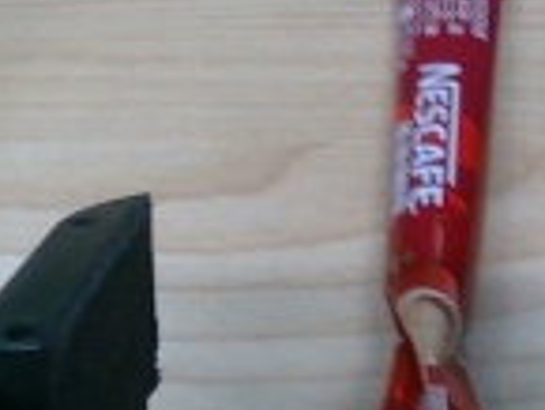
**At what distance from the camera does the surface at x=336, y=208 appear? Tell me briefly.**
The surface at x=336, y=208 sits about 171 mm away.

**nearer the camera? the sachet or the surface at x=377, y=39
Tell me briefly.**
The sachet is nearer.

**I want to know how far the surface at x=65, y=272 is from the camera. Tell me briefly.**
Estimated at 84 mm.

